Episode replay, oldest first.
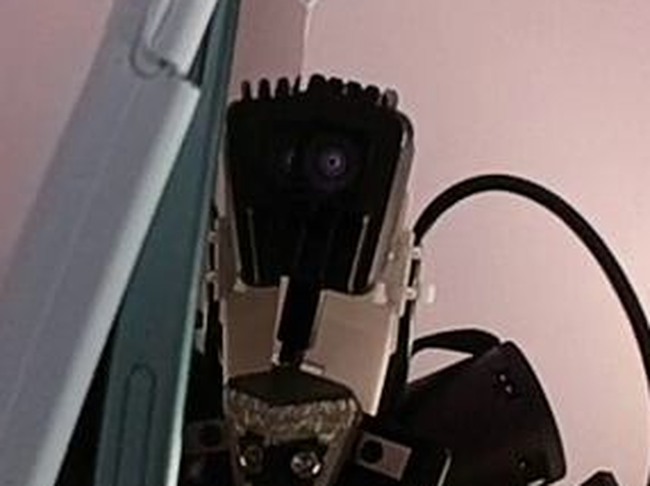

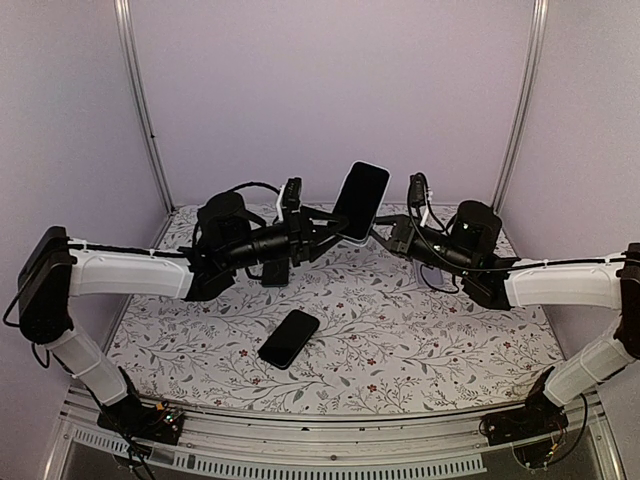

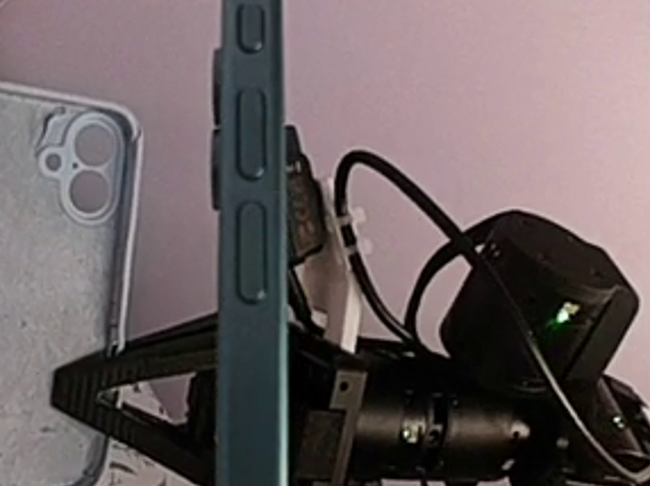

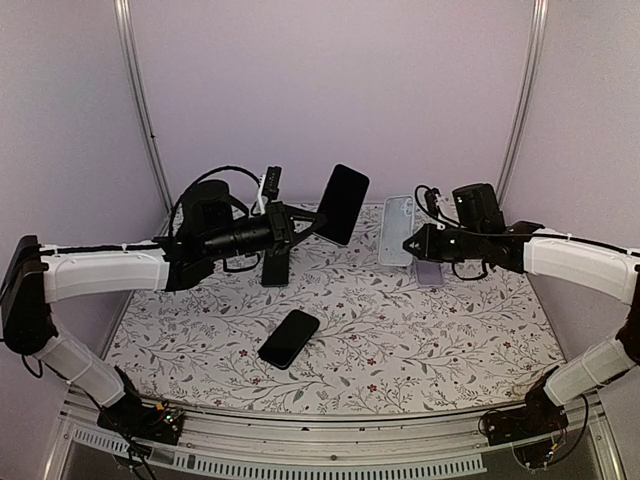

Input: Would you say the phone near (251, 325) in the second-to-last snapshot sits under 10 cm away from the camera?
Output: Yep.
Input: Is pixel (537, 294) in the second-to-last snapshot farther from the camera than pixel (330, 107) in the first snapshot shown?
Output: Yep.
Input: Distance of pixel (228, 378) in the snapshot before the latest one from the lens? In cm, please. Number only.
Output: 8.1
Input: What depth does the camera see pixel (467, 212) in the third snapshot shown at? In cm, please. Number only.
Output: 69.2
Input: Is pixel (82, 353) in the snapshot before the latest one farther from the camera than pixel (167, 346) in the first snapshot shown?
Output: Yep.
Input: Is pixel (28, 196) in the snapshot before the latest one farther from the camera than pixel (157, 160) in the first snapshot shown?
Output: Yep.
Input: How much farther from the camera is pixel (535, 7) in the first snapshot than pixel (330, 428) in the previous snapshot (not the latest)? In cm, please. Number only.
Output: 39.7
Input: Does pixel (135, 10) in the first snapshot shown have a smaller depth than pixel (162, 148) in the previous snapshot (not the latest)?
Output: Yep.
